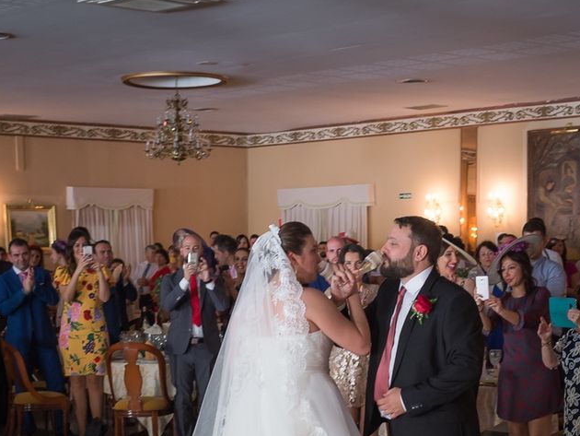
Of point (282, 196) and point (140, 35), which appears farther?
point (282, 196)

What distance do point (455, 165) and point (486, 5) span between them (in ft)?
22.5

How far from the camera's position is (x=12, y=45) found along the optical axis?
7.78 metres

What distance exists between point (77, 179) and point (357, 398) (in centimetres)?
969

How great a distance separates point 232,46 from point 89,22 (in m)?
1.51

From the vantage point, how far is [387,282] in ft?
13.0

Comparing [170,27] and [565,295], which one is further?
[565,295]

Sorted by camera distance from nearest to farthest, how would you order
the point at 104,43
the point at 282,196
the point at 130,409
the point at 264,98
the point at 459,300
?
the point at 459,300 < the point at 130,409 < the point at 104,43 < the point at 264,98 < the point at 282,196

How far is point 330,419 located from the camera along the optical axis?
13.7 ft

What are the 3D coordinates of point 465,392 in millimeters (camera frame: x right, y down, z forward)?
(736, 730, 3733)

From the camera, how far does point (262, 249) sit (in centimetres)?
412

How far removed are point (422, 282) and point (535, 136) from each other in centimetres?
915

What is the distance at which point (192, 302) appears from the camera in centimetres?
635

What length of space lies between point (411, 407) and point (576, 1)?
13.2 feet

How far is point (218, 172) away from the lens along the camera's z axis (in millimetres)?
16205

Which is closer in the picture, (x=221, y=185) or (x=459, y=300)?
(x=459, y=300)

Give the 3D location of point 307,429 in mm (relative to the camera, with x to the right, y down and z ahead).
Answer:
(84, 984, 4153)

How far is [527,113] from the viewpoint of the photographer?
1238cm

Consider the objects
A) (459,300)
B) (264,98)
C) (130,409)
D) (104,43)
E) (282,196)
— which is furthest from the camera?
(282,196)

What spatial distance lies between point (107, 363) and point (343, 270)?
316 cm

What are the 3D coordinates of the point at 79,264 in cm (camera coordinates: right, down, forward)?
(-160, 35, 677)

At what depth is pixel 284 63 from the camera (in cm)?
889

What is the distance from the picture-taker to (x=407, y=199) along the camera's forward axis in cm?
1393
